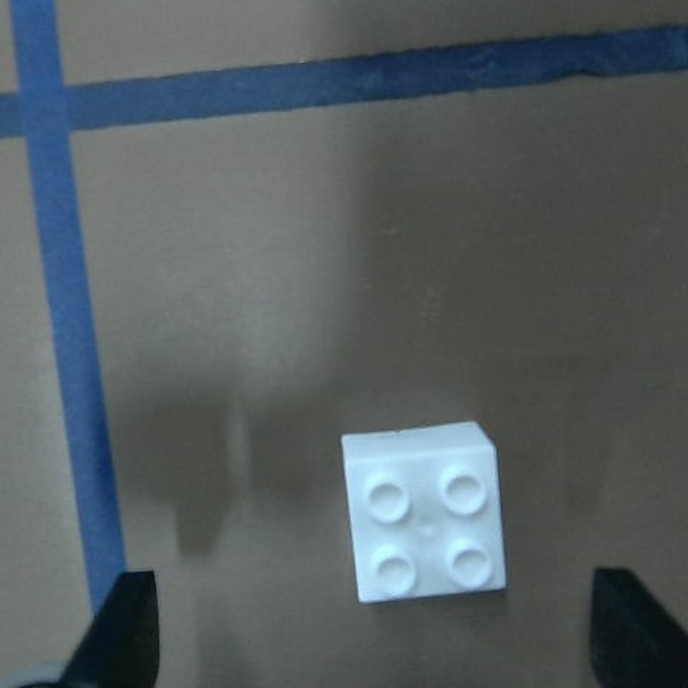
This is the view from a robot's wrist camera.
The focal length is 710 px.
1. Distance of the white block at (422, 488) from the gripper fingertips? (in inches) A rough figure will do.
1
